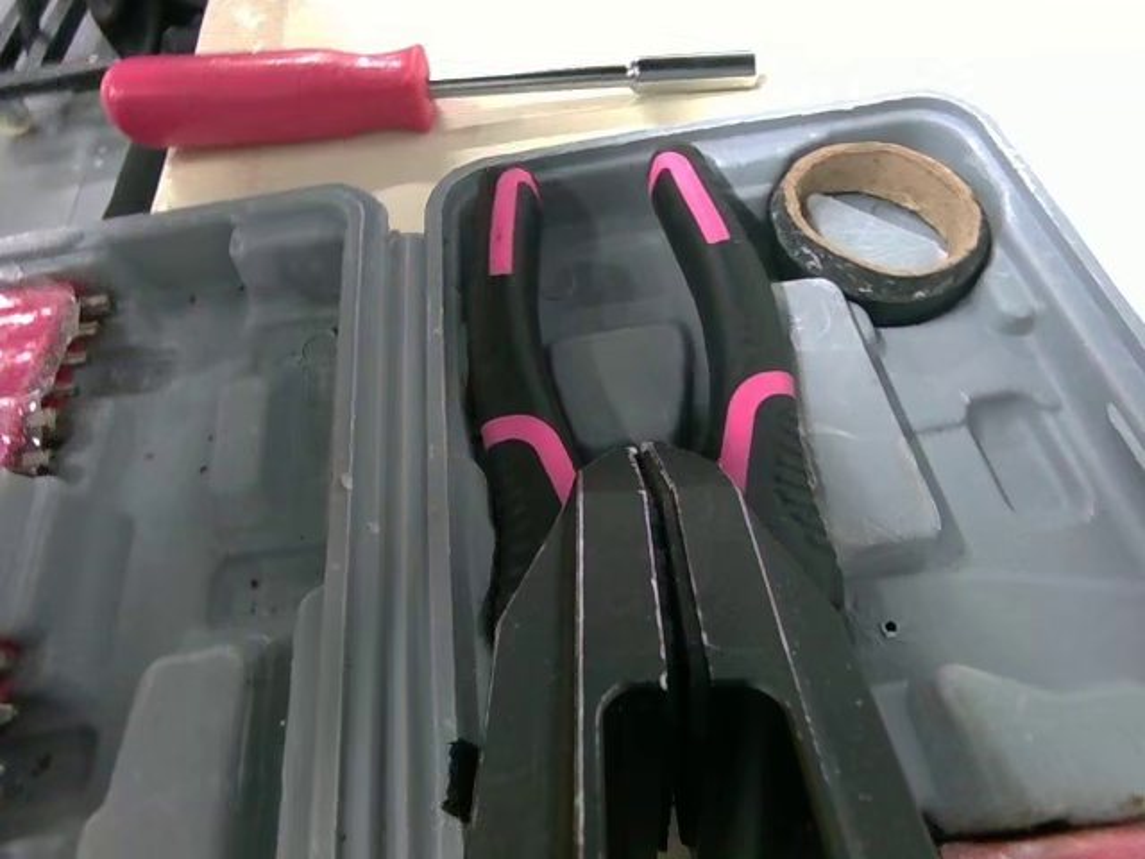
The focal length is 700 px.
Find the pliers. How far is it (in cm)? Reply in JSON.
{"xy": [727, 314], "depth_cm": 11.9}
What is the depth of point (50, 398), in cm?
13.2
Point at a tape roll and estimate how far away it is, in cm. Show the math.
Pixel: (877, 296)
Endpoints: (793, 165), (971, 285)
Size in pixels = √((971 − 793)² + (285 − 165)²) = 215 px
True size ≈ 4.2 cm
Depth = focal length × true size / size in pixels = 700 × 4.2 / 215 = 13.7 cm
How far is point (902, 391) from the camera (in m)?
0.121
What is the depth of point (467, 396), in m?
0.121
